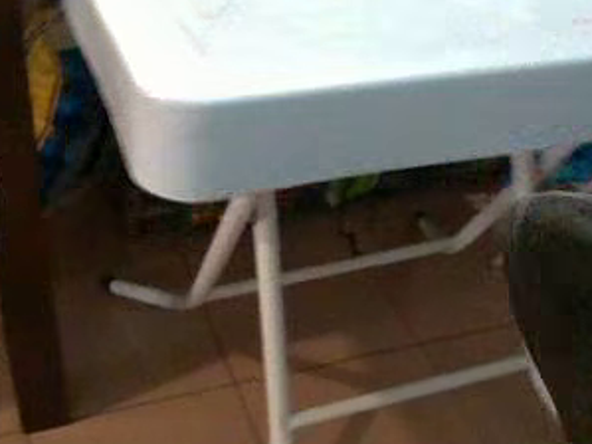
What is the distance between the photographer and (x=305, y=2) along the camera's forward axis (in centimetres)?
34.2

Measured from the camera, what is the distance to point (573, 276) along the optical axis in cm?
9.2

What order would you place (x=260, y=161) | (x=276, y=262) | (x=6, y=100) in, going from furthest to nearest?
(x=276, y=262) > (x=6, y=100) > (x=260, y=161)

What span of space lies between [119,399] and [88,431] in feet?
0.20

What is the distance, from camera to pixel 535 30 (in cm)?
33.2

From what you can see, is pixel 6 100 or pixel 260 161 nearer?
pixel 260 161

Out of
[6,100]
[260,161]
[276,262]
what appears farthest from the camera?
[276,262]

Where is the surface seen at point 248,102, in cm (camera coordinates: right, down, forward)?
(-1.7, -4.1, 27.2)

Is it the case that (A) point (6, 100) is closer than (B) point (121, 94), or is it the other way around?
(B) point (121, 94)

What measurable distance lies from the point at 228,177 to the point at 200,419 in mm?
823

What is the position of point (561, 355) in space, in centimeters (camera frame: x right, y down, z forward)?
(2.9, 1.5, 9.5)

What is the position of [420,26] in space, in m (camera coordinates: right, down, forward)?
(0.050, -0.079, 0.327)

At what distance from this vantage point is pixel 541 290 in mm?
99

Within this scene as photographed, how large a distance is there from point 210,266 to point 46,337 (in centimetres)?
21.0

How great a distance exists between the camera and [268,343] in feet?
2.83

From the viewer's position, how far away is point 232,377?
43.92 inches

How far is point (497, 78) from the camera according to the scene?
30.2 cm

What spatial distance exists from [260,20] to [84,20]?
0.304 feet

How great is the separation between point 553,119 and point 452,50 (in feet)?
0.16

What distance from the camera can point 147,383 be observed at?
1.09m

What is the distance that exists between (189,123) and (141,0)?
9.2 centimetres

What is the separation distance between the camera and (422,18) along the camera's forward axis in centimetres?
33.5
